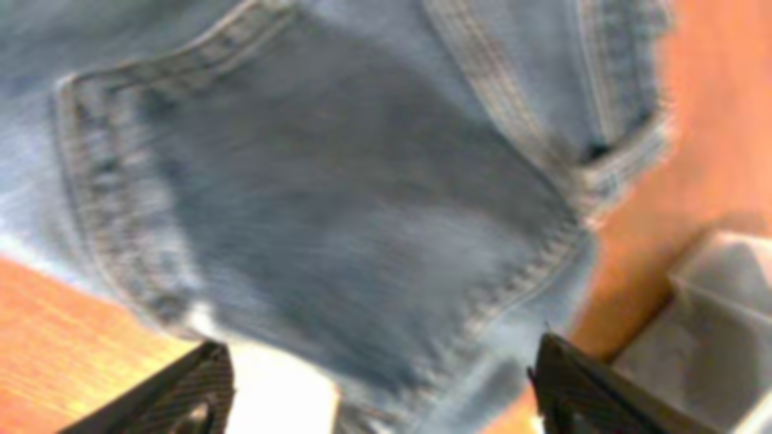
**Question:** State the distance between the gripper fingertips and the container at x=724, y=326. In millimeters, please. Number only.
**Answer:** 314

